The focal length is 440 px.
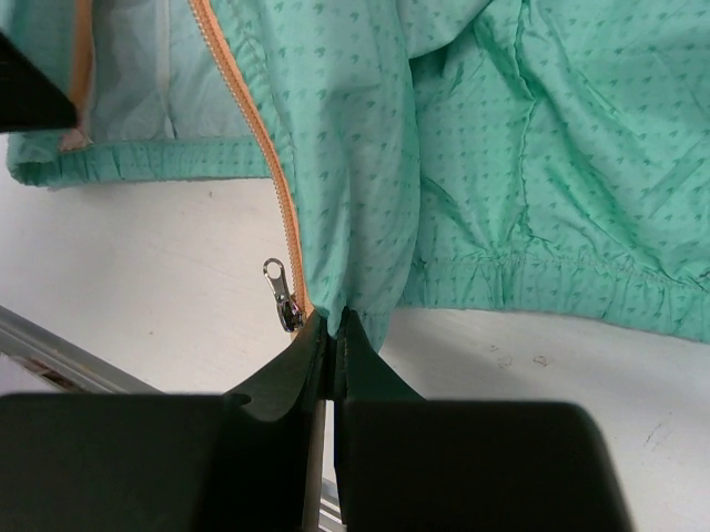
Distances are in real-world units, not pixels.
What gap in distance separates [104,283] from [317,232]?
222mm

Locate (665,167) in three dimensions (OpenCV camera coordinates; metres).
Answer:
(0.107, -0.036, 0.148)

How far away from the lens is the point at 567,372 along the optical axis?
7.11 inches

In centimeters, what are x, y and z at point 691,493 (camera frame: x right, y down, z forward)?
(13.2, 8.7, 16.9)

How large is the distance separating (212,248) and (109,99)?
105mm

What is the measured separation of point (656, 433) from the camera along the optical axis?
0.171 metres

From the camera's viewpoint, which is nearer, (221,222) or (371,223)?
(371,223)

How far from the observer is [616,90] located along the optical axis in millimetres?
151

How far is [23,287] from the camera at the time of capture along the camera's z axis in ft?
1.061

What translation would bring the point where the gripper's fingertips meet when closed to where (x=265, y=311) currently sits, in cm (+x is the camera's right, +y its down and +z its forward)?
(-4.3, 0.5, 8.8)

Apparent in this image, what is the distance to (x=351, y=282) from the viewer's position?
0.141m

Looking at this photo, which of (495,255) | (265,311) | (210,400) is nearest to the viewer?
(210,400)

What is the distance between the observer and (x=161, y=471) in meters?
0.030

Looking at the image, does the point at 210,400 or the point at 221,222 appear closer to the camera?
the point at 210,400

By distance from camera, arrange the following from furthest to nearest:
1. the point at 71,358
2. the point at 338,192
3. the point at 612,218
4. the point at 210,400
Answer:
the point at 71,358
the point at 612,218
the point at 338,192
the point at 210,400

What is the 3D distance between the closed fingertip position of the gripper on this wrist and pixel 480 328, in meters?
0.076

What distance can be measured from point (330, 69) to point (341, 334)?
74 mm

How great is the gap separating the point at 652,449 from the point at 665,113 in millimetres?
129

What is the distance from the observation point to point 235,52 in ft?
0.455

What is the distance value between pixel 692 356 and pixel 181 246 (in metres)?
0.252

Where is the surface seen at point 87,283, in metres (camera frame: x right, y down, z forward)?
(-0.183, 0.007, 0.294)

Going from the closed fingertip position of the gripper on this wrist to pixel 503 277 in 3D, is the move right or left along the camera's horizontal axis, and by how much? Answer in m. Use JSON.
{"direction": "right", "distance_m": 0.067}

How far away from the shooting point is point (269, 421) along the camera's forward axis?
43mm

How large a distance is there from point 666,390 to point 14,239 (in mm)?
410

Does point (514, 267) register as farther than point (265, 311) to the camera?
No

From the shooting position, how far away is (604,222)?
6.36 inches

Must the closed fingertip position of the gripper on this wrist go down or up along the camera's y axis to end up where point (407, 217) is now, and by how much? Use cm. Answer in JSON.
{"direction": "up", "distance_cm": 3.5}
